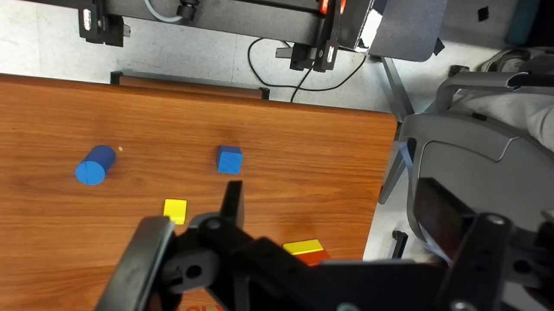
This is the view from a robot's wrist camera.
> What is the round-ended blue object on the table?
a blue cylinder
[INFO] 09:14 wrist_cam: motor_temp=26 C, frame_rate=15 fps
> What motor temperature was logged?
26 C
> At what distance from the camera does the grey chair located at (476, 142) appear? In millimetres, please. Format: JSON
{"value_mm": 685}
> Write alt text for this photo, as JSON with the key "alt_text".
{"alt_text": "View past a black robot gripper of a wooden tabletop with blue, yellow and red blocks, beside a grey chair."}
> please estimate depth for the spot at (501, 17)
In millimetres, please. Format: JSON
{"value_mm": 1334}
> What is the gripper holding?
nothing
